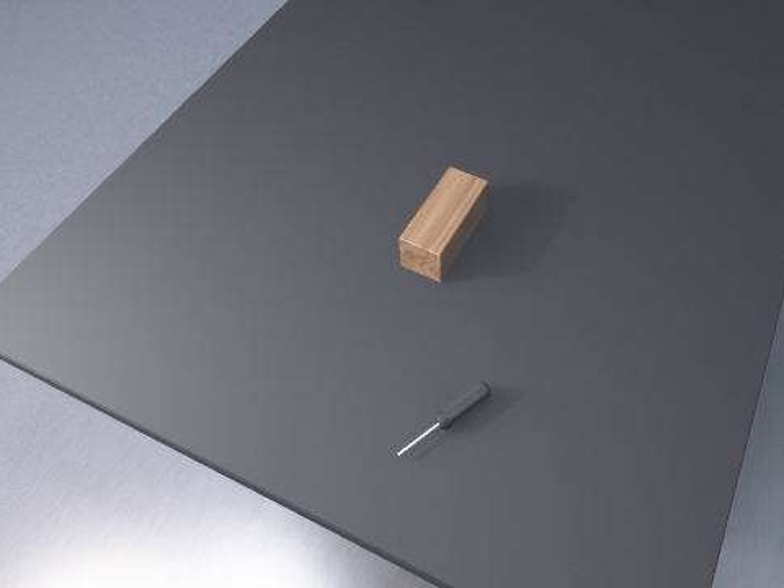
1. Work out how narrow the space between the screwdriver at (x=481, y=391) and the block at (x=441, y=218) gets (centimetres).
Approximately 14.3 cm.
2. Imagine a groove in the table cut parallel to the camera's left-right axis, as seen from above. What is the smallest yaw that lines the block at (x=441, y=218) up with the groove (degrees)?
Approximately 60 deg.
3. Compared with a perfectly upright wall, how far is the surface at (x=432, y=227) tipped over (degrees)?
Approximately 90 deg.
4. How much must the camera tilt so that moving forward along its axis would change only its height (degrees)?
Approximately 34 deg.
